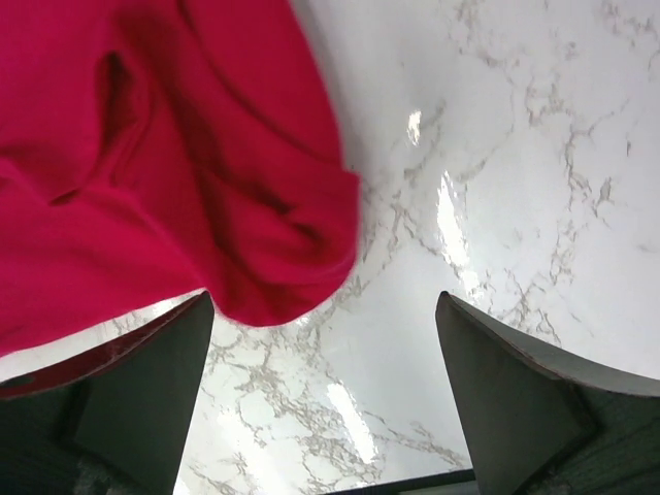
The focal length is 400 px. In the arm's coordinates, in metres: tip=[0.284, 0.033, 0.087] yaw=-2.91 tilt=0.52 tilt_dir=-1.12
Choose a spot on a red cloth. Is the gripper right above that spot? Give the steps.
Red cloth: pixel (170, 152)
Where the gripper would land: (339, 245)
Error right in the picture ≈ -0.086 m
Error up in the picture ≈ 0.047 m
Picture right, in the arm's axes = (cos(yaw), sin(yaw)) = (cos(-2.91), sin(-2.91)) = (-0.973, -0.230)
Picture up, in the arm's axes = (-sin(yaw), cos(yaw)) = (0.230, -0.973)
Move = error right × picture right + error up × picture up = -0.086 × (-0.973, -0.230) + 0.047 × (0.230, -0.973) = (0.094, -0.026) m
Target = tip + move = (0.284, 0.033) + (0.094, -0.026) = (0.378, 0.007) m
Distance to move = √(0.094² + (-0.026)²) = 0.098 m
Lined up (within 0.02 m)? 0.098 ≥ 0.02, so no
